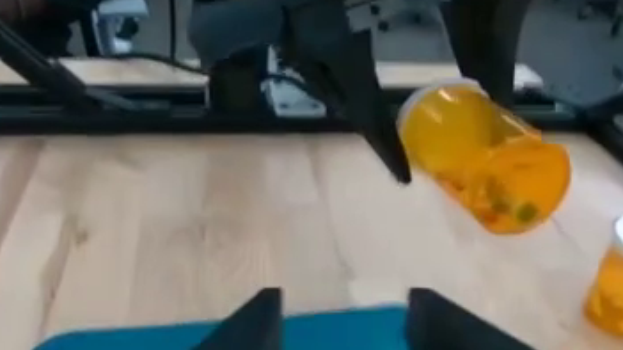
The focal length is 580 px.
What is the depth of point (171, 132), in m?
0.54
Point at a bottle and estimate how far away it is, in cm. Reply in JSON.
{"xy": [473, 146], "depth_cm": 21.6}
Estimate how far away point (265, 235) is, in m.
0.42
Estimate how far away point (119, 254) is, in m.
0.40
